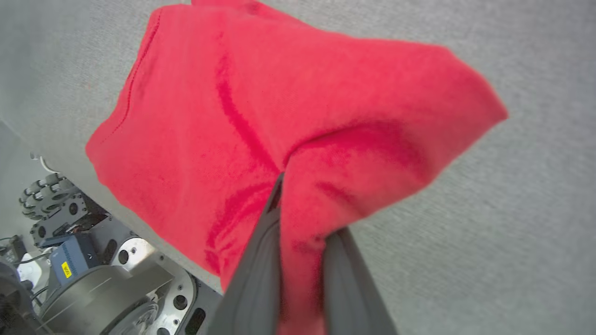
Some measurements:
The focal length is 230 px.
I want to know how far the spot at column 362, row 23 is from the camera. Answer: Its depth is about 15.7cm.
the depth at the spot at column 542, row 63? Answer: Roughly 14.0cm.
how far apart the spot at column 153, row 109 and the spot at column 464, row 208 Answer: The distance is about 23.0cm.
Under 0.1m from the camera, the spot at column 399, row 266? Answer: nope
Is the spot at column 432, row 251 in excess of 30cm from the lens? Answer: nope
